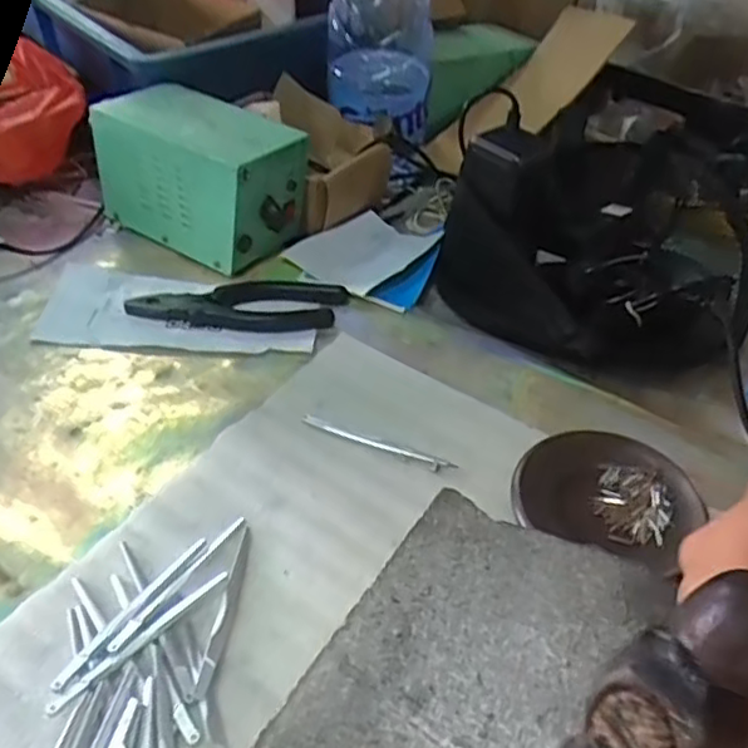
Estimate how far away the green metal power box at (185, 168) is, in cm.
63.6
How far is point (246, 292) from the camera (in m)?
0.570
